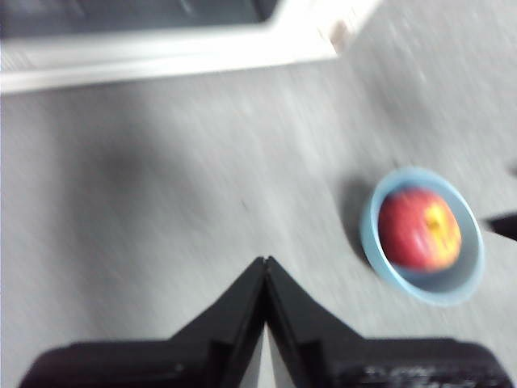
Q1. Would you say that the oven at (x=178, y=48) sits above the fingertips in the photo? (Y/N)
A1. Y

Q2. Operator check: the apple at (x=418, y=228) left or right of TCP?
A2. right

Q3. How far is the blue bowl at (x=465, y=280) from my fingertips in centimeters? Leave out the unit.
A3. 29.1

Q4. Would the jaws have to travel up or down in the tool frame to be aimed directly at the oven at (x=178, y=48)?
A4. up

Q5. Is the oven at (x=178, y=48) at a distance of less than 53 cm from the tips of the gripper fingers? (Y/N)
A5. Y

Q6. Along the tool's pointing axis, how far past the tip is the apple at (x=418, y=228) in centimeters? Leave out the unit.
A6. 20.0

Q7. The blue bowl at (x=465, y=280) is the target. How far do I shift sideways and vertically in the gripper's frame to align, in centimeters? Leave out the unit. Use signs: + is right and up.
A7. [18.5, -12.4]

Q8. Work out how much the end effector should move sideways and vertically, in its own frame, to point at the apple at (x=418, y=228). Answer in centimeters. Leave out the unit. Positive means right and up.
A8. [14.0, -7.6]

